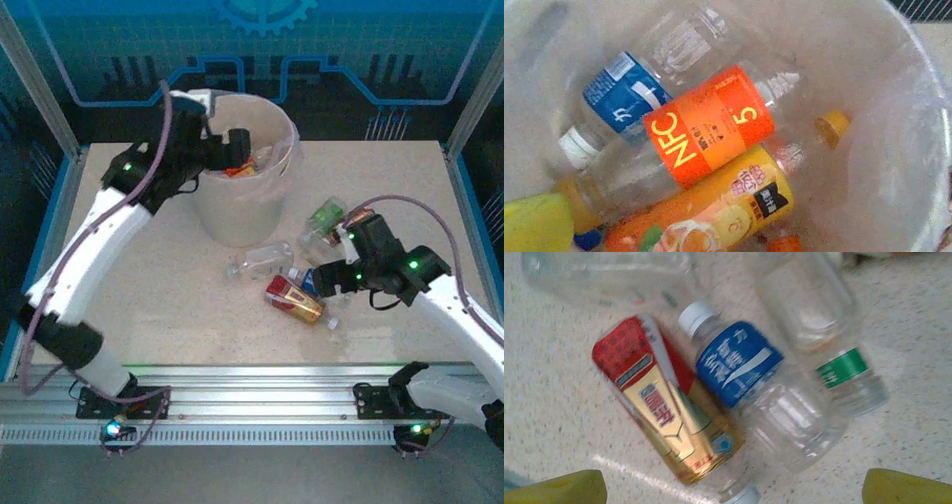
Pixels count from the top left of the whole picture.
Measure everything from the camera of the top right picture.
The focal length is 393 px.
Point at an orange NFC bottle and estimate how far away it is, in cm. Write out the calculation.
Location: (711, 129)
Opposite edges: (662, 106), (703, 177)
Span in the image = sqrt((703 - 662)^2 + (177 - 106)^2) = 82 px
Real span ≈ 5.5 cm
Distance = focal length * real span / span in the image = 393 * 5.5 / 82 = 26.4 cm
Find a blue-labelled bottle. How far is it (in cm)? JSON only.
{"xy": [621, 101], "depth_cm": 28.2}
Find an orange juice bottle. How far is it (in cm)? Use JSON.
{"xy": [699, 226], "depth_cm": 25.8}
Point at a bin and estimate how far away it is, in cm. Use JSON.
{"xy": [877, 32], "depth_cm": 28.0}
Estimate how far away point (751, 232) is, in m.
0.280
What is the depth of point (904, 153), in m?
0.232
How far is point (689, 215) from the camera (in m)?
0.260
